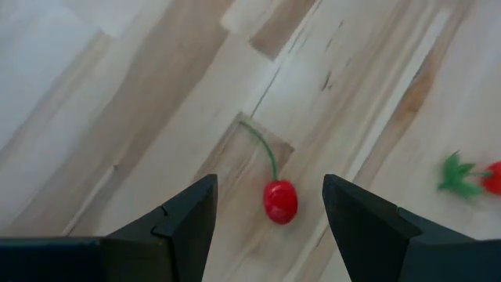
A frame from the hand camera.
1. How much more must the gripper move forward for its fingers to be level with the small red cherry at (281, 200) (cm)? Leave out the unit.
3.3
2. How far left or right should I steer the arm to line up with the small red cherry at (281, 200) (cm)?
0.7 right
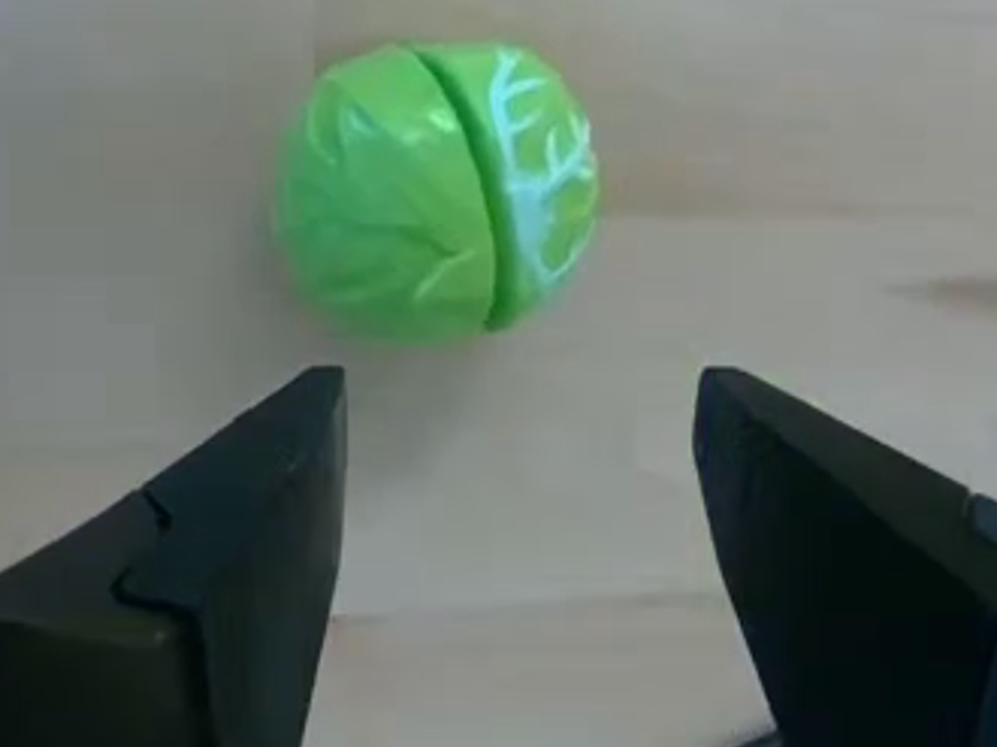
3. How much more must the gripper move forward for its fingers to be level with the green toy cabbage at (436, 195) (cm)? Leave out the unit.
4.6
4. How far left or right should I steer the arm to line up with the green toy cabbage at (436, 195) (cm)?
1.3 left
